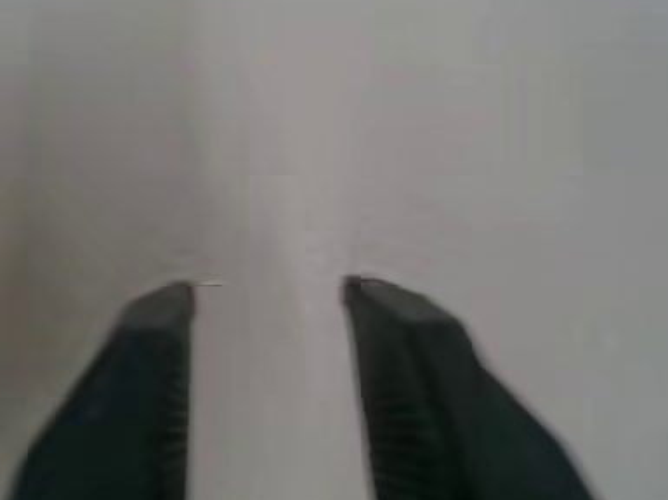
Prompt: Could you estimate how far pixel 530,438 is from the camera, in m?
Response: 0.065m

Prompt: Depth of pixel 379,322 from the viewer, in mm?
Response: 84mm

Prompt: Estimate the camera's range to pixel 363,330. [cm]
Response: 9.1cm

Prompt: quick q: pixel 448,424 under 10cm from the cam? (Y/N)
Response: Y

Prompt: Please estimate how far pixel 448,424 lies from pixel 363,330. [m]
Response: 0.027m

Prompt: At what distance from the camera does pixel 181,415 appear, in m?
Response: 0.072m

